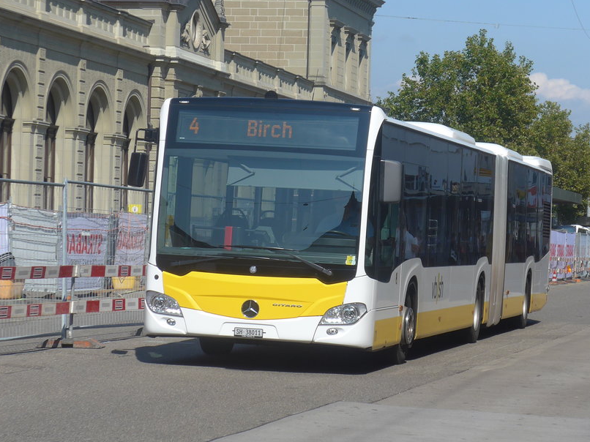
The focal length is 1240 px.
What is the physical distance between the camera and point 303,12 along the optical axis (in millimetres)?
63224

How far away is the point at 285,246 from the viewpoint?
13.1m

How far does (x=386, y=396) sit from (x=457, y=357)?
4895 mm

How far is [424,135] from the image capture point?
15.4 metres

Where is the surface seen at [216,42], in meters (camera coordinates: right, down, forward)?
(-2.95, -6.70, 46.41)

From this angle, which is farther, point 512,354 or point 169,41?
point 169,41

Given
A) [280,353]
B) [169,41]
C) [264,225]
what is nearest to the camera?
[264,225]

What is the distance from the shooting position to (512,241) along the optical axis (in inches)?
826

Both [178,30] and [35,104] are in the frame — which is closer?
[35,104]

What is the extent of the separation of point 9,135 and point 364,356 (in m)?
20.4

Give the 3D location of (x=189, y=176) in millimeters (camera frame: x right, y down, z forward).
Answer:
(-1139, -482, 13515)

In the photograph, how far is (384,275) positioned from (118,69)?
27644 millimetres

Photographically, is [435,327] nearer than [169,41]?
Yes

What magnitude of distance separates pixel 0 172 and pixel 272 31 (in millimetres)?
32195

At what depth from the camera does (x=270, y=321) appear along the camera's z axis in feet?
42.8

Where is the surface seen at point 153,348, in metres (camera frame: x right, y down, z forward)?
(-1.78, 1.61, 15.76)

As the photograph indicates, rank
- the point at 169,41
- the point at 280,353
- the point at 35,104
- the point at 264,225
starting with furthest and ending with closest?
the point at 169,41 > the point at 35,104 > the point at 280,353 > the point at 264,225

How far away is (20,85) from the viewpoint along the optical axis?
34100 mm

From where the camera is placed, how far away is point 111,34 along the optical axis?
129 feet

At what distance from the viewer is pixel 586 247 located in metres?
56.0

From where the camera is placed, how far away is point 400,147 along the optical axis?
14.2 m

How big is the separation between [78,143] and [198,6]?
30.6 feet

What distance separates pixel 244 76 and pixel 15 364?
37.5m
